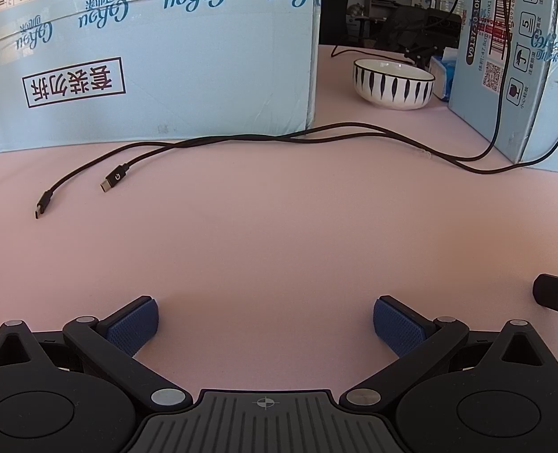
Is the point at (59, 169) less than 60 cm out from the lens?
yep
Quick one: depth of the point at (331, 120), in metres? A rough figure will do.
approximately 0.34 m
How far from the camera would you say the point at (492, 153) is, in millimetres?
approximately 305 mm
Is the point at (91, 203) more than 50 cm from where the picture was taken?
nope
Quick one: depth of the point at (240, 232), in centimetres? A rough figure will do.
approximately 20 cm
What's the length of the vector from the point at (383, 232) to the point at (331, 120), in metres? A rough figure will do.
approximately 0.18 m
